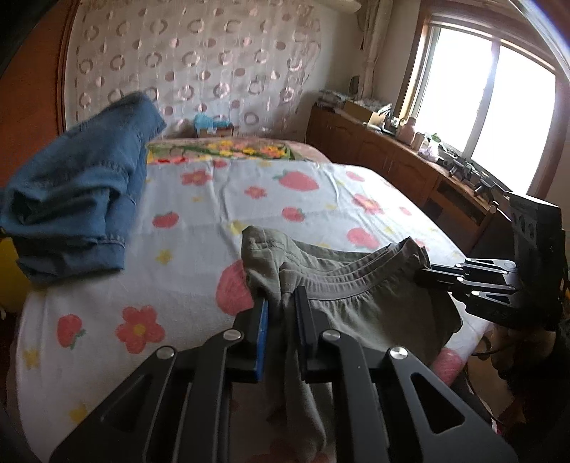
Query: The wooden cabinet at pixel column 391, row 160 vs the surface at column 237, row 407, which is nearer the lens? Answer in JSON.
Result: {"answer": "surface at column 237, row 407"}
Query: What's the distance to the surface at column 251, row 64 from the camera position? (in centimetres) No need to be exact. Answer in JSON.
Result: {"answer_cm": 147}
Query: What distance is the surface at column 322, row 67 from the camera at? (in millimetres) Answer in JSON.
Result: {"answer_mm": 1697}
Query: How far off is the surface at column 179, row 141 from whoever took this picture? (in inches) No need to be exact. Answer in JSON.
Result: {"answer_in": 44}
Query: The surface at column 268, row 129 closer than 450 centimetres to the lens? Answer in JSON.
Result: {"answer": true}
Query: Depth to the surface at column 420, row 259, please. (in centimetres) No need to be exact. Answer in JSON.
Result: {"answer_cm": 19}
